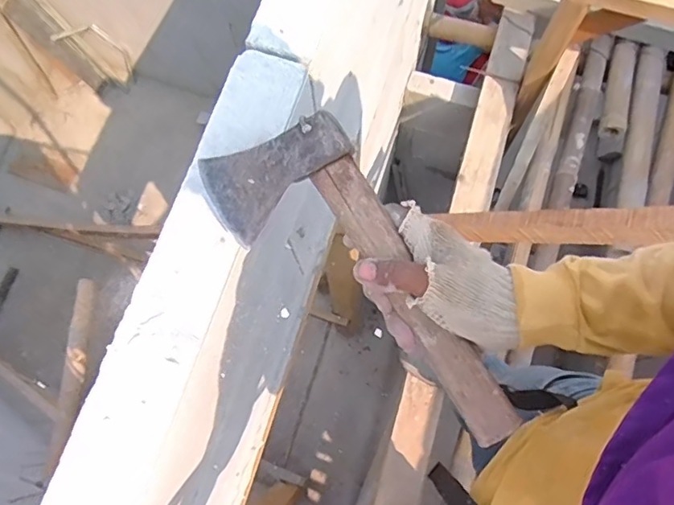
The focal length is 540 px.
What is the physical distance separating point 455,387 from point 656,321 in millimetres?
143

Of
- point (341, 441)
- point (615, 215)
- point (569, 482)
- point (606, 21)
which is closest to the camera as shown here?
point (569, 482)

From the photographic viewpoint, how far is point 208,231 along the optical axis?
49.4cm

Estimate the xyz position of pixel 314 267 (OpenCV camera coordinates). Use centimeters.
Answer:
(-3.9, 2.5, 90.6)

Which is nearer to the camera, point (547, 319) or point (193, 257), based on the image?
point (547, 319)

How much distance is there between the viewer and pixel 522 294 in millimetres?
378

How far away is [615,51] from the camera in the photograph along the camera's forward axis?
1.52 meters

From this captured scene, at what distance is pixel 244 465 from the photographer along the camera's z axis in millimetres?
835

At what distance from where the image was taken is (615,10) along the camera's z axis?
1.14 metres

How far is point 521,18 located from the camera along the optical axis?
5.129 ft

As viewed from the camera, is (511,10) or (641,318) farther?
(511,10)

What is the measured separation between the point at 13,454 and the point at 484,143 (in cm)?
151.7

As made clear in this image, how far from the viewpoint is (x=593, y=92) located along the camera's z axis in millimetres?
1519

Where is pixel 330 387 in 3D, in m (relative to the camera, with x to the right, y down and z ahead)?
(-0.030, 0.673, 2.685)

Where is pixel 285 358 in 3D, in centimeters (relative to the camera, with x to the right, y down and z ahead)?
(-8.7, 17.8, 90.3)

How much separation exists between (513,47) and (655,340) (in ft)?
4.44

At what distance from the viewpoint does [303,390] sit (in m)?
2.63

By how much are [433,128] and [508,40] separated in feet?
1.16

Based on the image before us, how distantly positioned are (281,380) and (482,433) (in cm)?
54.2

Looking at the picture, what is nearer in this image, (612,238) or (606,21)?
(612,238)

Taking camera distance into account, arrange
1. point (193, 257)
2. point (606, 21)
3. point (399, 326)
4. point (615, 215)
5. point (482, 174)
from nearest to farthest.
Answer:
point (399, 326) < point (193, 257) < point (615, 215) < point (606, 21) < point (482, 174)

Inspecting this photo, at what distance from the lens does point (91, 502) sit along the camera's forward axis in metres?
0.43

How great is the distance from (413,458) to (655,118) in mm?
1124
